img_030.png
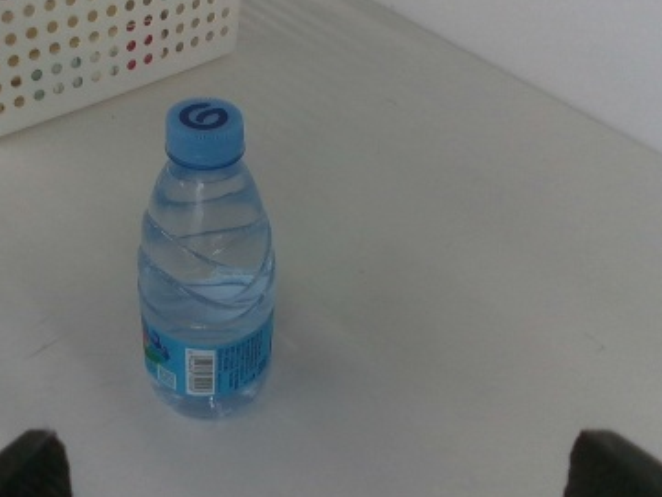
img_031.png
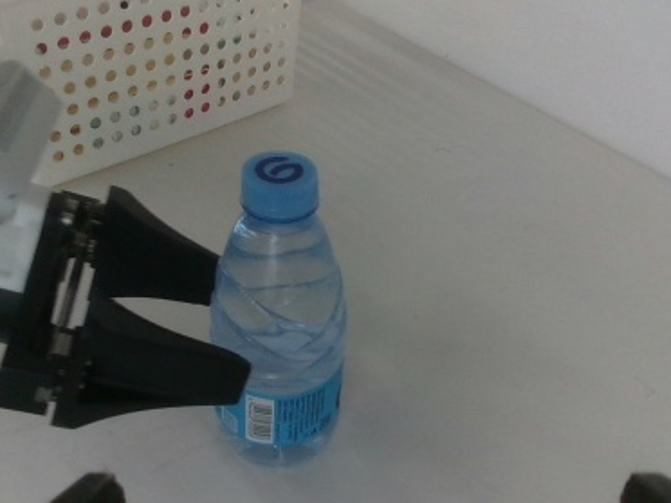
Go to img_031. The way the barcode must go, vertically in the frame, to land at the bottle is up.
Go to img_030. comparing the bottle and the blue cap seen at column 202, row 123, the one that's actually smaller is the blue cap.
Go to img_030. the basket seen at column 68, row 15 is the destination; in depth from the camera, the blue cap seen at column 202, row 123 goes farther
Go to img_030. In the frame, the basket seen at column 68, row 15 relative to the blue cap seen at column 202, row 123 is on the left.
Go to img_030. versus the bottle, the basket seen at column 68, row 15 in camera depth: farther
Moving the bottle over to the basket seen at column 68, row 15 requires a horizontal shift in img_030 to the left.
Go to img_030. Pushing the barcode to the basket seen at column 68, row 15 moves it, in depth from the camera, farther
